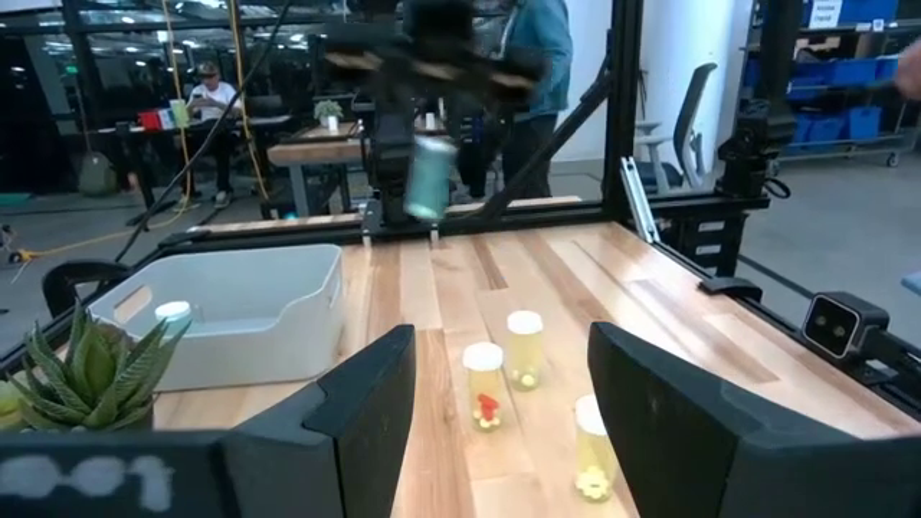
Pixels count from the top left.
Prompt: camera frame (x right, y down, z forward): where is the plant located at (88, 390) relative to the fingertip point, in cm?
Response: (-23.6, 5.8, 16.8)

